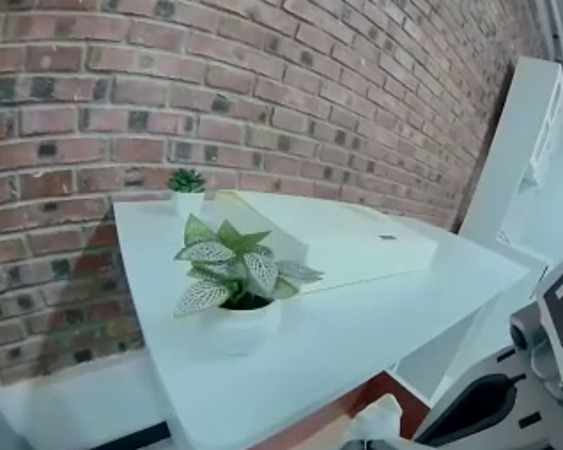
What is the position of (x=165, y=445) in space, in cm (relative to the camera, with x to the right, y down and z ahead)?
(-45.8, 70.6, 73.2)

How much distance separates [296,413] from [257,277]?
86 millimetres

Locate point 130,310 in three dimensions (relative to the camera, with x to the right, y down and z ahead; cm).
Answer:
(-40.1, 19.6, 66.8)

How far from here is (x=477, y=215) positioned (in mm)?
1421

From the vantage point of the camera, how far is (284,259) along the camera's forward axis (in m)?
0.301

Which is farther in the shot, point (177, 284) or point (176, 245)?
point (176, 245)

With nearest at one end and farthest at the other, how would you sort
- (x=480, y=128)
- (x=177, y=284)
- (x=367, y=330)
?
(x=367, y=330) < (x=177, y=284) < (x=480, y=128)

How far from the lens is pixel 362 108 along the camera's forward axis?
88.7 centimetres

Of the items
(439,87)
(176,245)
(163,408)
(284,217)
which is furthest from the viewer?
(439,87)

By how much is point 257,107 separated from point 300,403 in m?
0.704

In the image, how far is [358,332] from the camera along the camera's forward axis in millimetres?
228

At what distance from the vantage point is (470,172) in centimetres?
146.3

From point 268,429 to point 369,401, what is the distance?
35.9 cm

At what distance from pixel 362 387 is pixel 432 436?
0.919ft

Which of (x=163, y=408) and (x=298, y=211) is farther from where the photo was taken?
(x=163, y=408)

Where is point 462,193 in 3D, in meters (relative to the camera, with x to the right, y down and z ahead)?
(1.121, -0.264, 1.503)

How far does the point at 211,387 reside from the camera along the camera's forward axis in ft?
0.495

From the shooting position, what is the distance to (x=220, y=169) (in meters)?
0.713

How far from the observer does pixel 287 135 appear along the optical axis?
0.783m

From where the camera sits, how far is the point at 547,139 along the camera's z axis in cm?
132.6

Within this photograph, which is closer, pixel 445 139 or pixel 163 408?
pixel 163 408

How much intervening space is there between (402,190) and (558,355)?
118.3cm

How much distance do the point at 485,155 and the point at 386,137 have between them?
1.086 meters
